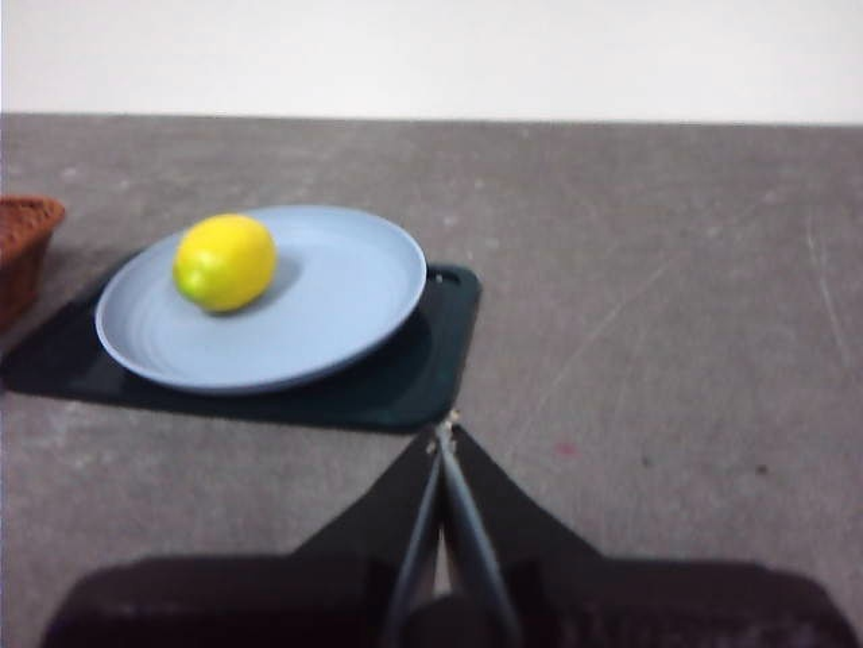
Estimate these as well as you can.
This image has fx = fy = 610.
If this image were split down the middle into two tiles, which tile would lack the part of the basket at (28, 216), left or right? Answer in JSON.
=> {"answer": "right"}
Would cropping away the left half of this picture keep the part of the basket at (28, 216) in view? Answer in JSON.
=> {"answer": "no"}
